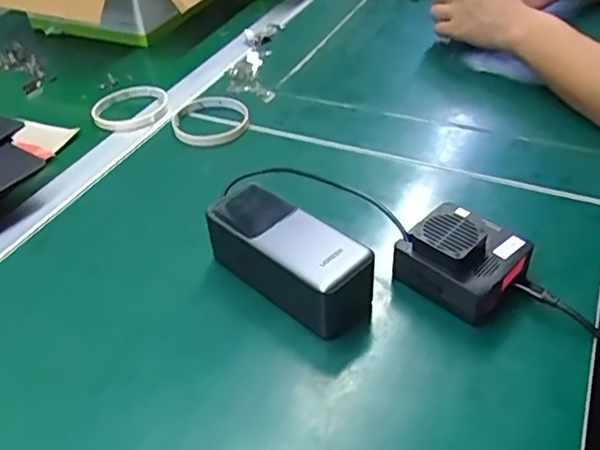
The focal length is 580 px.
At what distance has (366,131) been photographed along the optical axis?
59.8 cm

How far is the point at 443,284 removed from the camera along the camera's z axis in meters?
0.408

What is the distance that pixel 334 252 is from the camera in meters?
0.398

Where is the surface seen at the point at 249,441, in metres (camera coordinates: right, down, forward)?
(-0.030, 0.130, 0.348)

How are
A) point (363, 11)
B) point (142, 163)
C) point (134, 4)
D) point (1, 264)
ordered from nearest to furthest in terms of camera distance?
point (1, 264) → point (142, 163) → point (134, 4) → point (363, 11)

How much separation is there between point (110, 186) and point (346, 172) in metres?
0.216

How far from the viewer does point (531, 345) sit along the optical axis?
392 mm

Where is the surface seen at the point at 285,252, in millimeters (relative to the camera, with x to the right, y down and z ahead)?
(-10, 19, 398)

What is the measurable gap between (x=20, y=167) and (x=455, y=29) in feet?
1.648

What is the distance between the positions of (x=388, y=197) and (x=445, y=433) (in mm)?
235

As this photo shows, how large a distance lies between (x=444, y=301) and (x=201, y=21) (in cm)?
58.6

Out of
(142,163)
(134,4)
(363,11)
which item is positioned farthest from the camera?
(363,11)

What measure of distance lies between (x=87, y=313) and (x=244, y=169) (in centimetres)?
19.7

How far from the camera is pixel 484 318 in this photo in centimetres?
40.3

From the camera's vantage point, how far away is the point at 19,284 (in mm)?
466

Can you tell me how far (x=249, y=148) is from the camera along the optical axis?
0.590m

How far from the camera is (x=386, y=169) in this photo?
555mm

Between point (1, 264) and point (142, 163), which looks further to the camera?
point (142, 163)

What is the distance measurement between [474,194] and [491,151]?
6.8 centimetres

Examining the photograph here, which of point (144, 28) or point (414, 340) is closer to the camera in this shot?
point (414, 340)

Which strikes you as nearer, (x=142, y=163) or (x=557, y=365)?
(x=557, y=365)

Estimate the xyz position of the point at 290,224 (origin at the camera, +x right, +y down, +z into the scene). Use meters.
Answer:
(-0.007, 0.000, 0.422)

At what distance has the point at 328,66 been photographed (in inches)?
27.01
